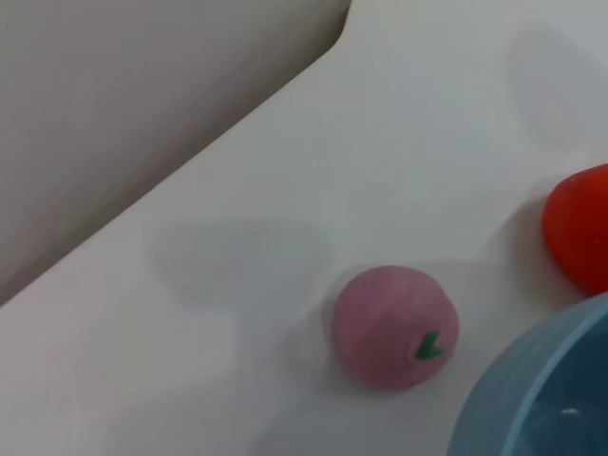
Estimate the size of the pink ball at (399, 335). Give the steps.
True size ≈ 6.1 cm
Opposite edges: (358, 275), (428, 377)
Size in pixels = √((428 - 358)² + (377 - 275)²) = 124 px
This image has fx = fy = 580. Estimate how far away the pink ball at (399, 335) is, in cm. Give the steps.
Distance = focal length · true size / size in pixels = 580 · 6.1 / 124 = 28.5 cm
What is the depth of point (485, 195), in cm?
35.6
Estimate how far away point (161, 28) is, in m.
0.320
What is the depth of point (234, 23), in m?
0.361
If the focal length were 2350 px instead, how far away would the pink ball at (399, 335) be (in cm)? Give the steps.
Distance = focal length · true size / size in pixels = 2350 · 6.1 / 124 = 115.6 cm
